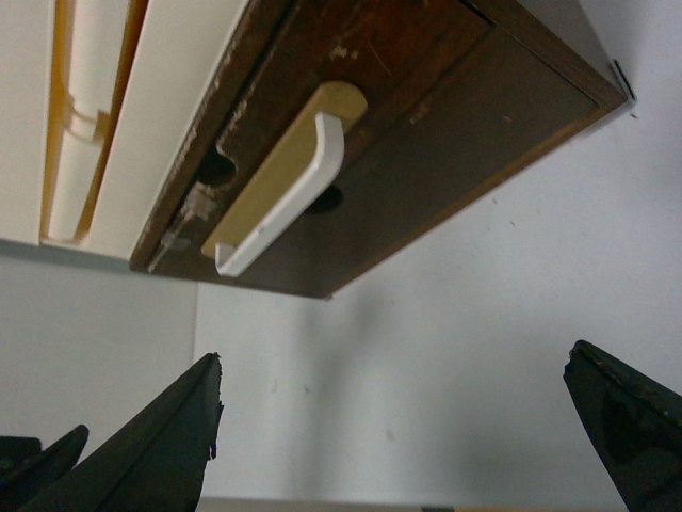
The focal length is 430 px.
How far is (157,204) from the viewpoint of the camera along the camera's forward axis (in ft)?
0.935

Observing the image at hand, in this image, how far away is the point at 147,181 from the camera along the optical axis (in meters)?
0.269

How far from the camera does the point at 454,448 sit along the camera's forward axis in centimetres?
30.6

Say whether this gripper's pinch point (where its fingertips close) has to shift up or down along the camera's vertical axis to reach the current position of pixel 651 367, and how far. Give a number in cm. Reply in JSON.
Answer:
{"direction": "down", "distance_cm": 3.2}

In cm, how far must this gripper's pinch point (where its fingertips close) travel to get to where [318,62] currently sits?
14.7

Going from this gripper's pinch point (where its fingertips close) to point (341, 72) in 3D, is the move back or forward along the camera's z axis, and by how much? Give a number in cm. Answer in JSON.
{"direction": "forward", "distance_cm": 9.9}

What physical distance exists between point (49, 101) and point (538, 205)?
11.27 inches

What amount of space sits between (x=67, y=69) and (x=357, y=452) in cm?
36.3

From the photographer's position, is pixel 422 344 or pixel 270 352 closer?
pixel 422 344

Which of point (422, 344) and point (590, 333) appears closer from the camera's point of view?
point (590, 333)

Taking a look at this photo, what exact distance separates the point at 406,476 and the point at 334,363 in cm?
14.1

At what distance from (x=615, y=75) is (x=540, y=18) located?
0.077 metres

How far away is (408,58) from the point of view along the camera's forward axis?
19.5 cm

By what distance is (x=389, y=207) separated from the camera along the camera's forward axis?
12.47 inches

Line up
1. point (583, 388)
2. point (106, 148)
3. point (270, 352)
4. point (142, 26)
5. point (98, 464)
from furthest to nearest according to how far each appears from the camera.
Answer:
point (270, 352) > point (106, 148) > point (142, 26) > point (583, 388) > point (98, 464)

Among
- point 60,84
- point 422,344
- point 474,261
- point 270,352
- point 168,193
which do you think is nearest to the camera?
point 60,84

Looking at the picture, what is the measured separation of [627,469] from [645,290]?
177 mm

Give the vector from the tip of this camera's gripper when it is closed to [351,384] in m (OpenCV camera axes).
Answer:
(0.002, 0.100, 0.320)

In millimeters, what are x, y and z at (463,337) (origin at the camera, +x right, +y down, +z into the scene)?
(90, 57, 315)

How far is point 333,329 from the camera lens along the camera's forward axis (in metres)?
0.462

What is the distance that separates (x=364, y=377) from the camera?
404mm

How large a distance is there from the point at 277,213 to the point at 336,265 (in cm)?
15.8

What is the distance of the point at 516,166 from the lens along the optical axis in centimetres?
28.7

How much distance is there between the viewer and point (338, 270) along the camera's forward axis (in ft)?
1.356

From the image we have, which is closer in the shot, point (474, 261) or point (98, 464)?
point (98, 464)

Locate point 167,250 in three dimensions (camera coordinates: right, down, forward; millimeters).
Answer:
(-139, -9, 339)

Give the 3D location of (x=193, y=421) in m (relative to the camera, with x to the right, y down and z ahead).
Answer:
(-0.029, 0.032, 0.084)
